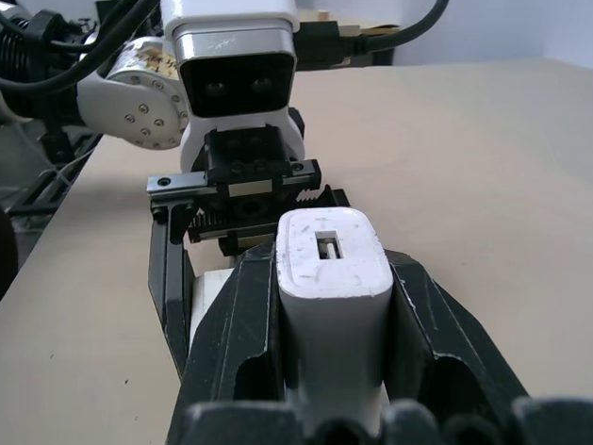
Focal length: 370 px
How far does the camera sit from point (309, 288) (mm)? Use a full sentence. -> Point (309, 288) is at a depth of 69 mm.
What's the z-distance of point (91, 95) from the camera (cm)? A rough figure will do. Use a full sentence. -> In this image, the depth of point (91, 95) is roughly 22 cm.
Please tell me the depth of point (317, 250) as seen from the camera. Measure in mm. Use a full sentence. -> The z-distance from the camera to point (317, 250) is 78 mm.
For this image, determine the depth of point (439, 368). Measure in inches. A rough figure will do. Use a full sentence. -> Relative to the camera, point (439, 368) sits at a depth of 2 in.
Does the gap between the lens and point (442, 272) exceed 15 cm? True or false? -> True
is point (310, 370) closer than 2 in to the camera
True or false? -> False
